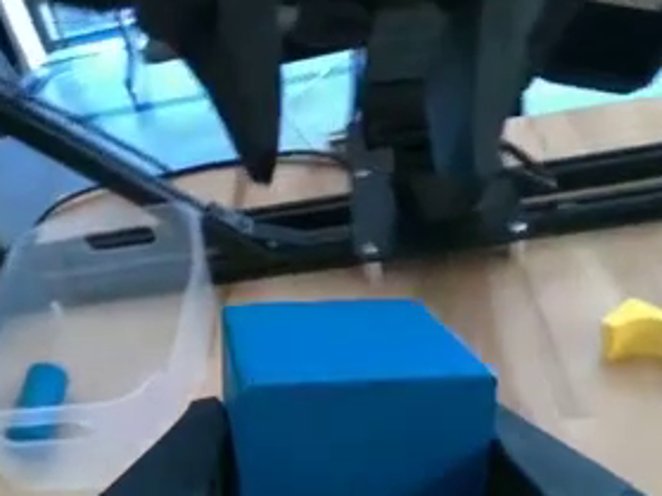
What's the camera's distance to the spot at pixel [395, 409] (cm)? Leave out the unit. 8.6
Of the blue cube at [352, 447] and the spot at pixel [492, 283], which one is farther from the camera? spot at pixel [492, 283]
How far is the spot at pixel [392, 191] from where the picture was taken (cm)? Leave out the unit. 60.9
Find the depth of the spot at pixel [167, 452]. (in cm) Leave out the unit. 8.5
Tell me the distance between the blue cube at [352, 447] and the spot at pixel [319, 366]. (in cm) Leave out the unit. 1.0
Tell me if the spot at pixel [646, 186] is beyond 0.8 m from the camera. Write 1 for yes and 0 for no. 0
